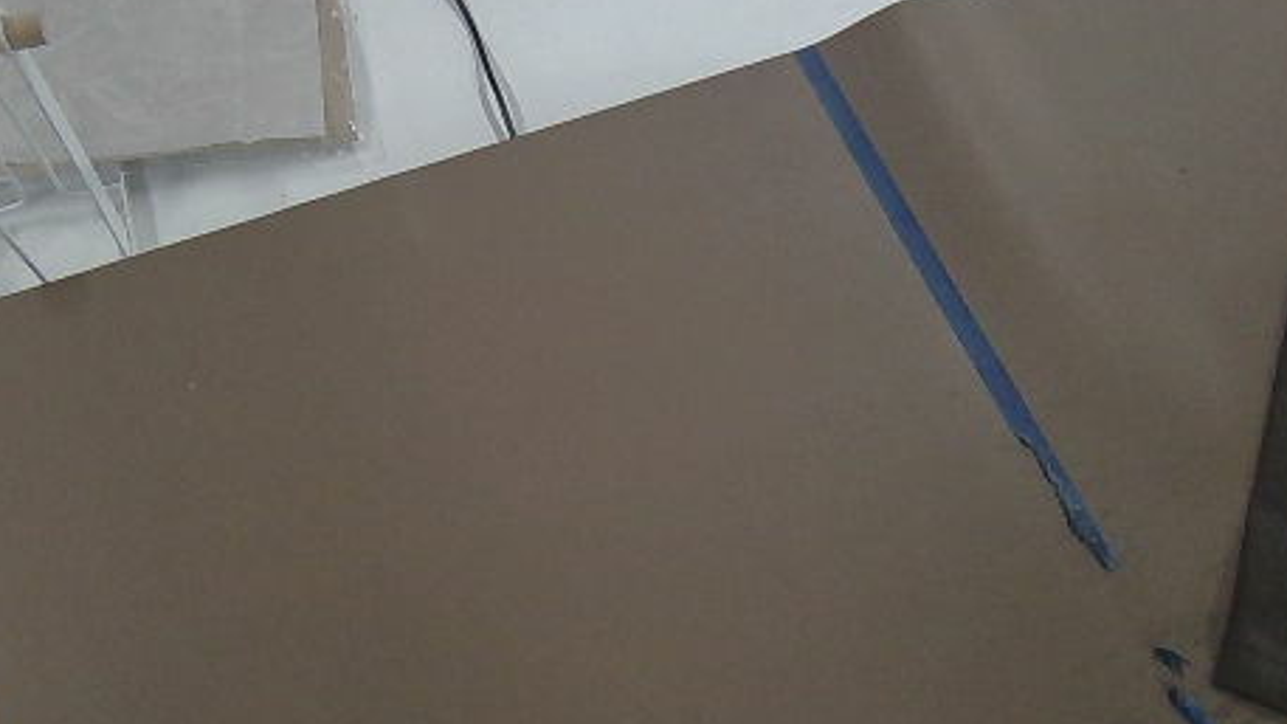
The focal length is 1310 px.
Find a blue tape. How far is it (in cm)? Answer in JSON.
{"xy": [851, 130], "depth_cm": 56.2}
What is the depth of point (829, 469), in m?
0.499
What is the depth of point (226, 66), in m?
0.705
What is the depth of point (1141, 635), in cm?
46.8
